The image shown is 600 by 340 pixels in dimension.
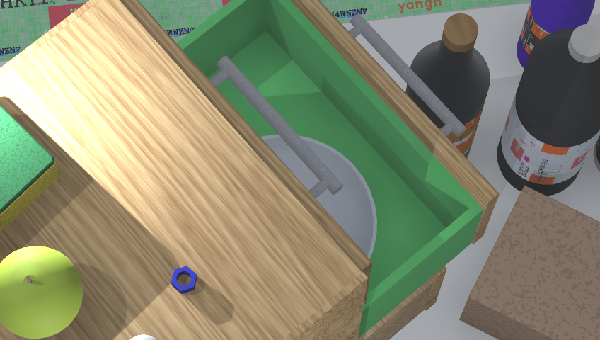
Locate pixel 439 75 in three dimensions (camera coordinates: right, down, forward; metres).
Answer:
(0.126, -0.086, 1.579)

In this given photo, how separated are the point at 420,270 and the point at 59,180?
33.1 centimetres

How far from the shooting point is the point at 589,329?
1640mm

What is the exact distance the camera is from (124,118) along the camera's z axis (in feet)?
4.090

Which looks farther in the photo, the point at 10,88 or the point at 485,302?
the point at 485,302

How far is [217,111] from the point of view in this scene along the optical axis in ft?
4.097

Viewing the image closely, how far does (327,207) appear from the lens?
148.9cm

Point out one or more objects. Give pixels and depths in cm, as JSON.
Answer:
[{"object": "nut", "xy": [182, 272], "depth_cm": 120.5}]

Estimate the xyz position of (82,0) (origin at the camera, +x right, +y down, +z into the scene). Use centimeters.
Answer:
(-31.9, -24.8, 254.3)

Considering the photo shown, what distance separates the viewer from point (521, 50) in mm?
1806

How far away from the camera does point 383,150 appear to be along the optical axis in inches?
58.65

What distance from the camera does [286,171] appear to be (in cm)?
124.2

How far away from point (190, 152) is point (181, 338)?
0.135 metres

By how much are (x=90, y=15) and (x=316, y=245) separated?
240mm

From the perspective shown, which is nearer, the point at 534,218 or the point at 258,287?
the point at 258,287

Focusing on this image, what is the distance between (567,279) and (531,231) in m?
0.057

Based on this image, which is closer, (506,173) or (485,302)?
(485,302)
